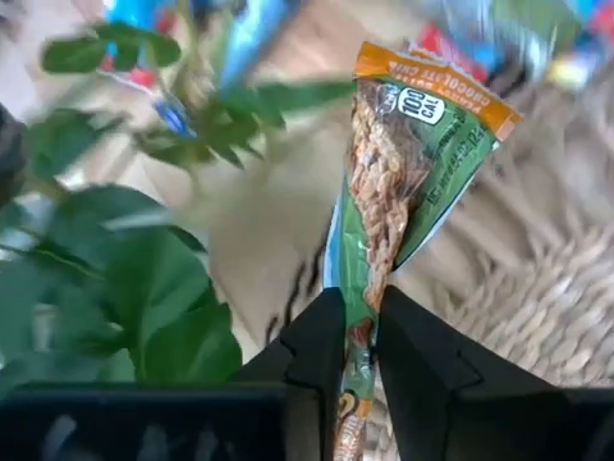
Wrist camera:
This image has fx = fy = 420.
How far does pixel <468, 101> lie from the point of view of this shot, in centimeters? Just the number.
9.7

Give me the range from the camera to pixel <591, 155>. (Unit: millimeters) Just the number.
126

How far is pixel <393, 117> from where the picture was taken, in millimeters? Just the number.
100

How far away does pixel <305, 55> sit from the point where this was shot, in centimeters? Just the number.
18.8

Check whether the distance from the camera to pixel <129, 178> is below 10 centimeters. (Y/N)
N

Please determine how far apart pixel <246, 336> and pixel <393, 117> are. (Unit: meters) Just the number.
0.135

